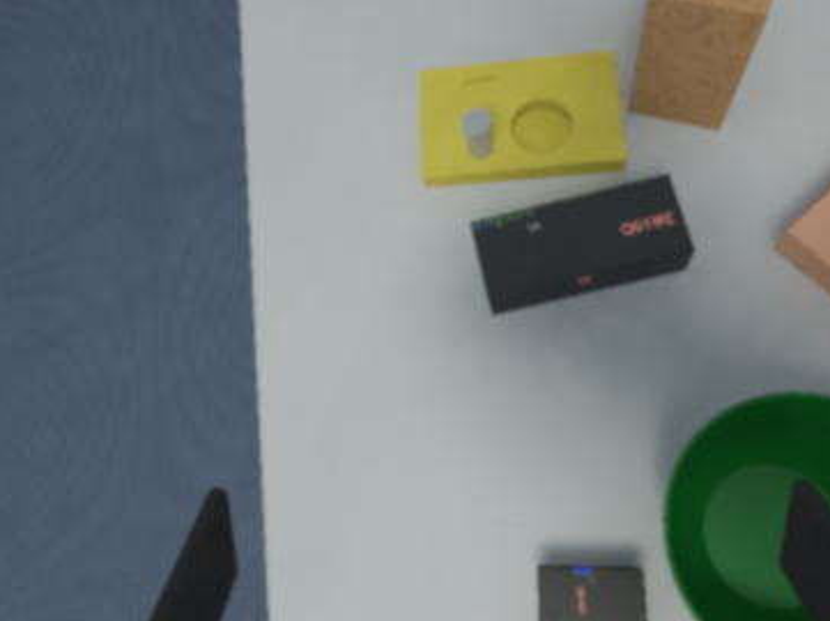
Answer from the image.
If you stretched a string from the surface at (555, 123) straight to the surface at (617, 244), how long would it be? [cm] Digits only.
8.6
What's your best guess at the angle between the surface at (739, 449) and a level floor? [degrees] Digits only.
60
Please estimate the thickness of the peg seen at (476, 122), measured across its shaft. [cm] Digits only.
1.4
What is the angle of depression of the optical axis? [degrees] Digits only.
71
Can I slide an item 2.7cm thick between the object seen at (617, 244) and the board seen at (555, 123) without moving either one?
no
